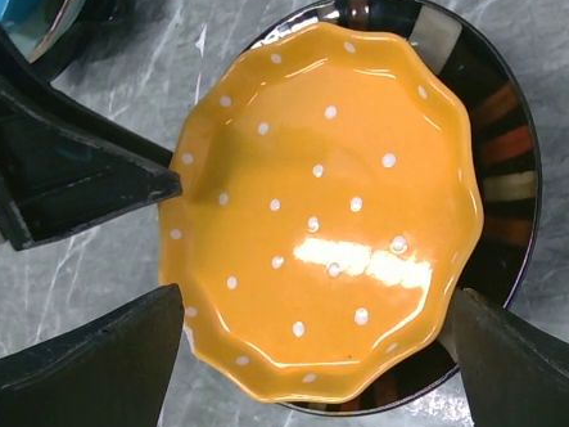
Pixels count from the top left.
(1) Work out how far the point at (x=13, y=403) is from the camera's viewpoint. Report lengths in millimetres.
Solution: 76 millimetres
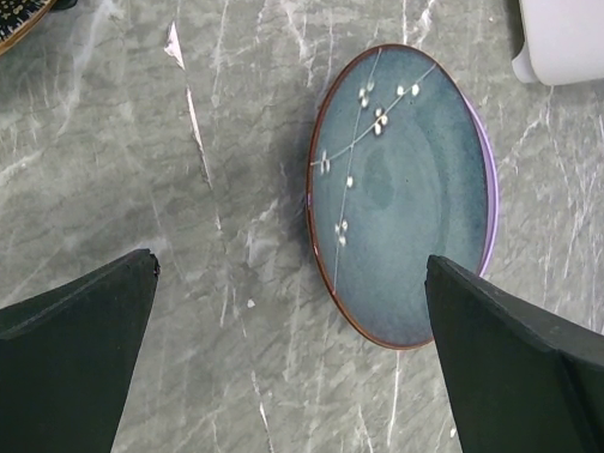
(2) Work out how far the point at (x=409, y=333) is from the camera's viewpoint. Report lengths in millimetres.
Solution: 330 millimetres
